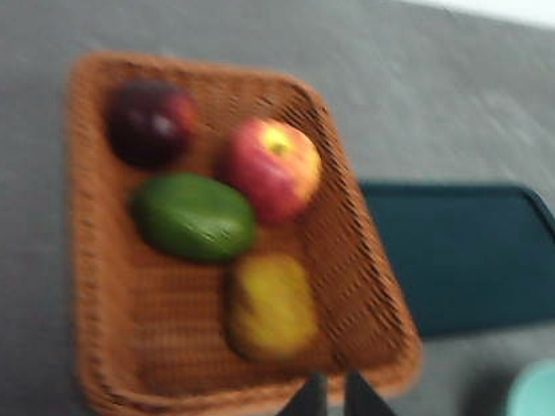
Laterally, the black tray at (475, 257) lies away from the gripper tips by 12.3 cm right.
The left-right offset of the red-yellow apple at (272, 165) with respect to the end effector is 4.6 cm left.
Measured along the approach axis, the fingertips are short of the black tray at (475, 257) by 39.8 cm.
For the fingertips to be even with the red-yellow apple at (272, 165), the arm must advance 30.6 cm.
